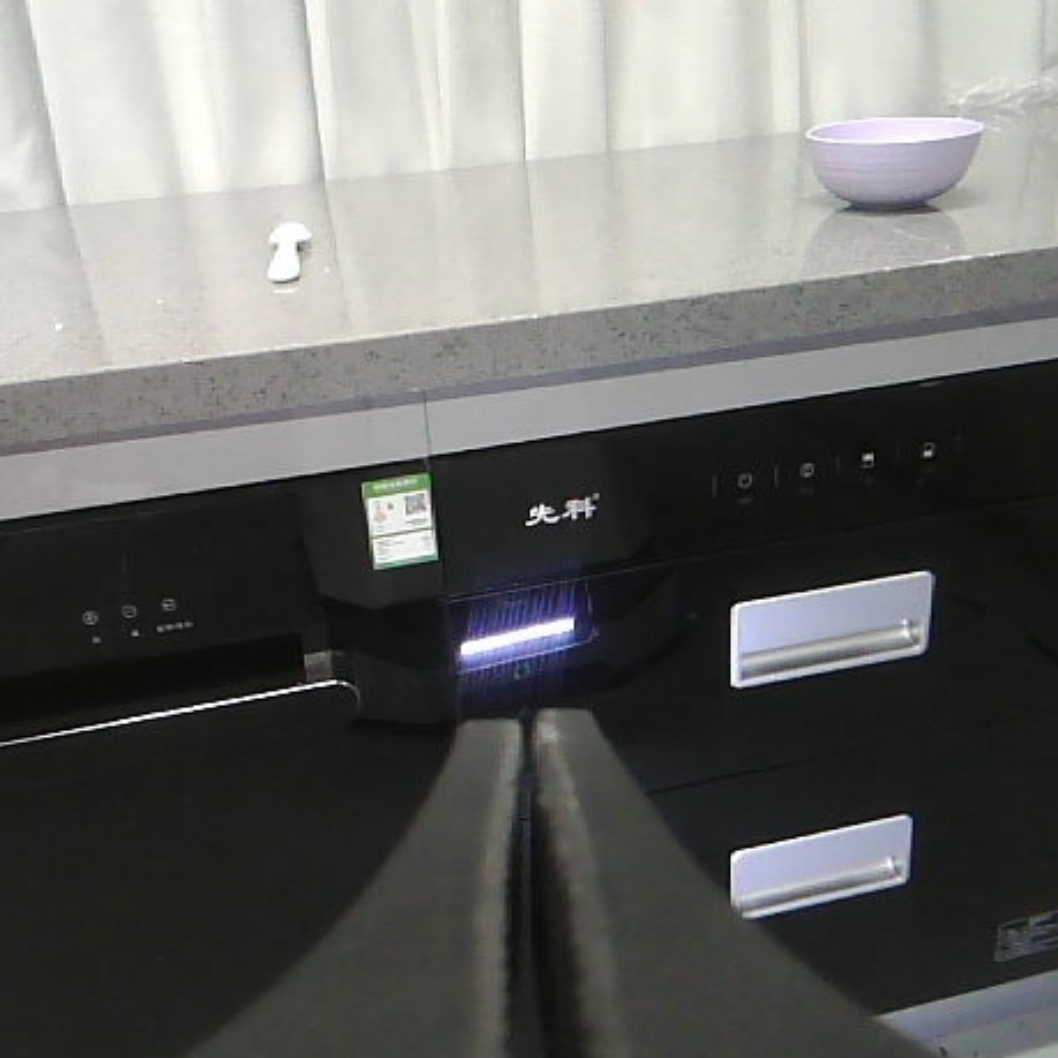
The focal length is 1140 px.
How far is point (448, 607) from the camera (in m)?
0.787
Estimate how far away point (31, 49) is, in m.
1.149
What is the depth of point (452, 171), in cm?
124.1
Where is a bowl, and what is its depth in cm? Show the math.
Position in the image: (879, 162)
Endpoints: (812, 163), (969, 163)
Size in pixels = 969 - 812 = 157 px
Physical size ≈ 11.3 cm
Distance = focal length · physical size / size in pixels = 1140 · 11.3 / 157 = 82.1 cm
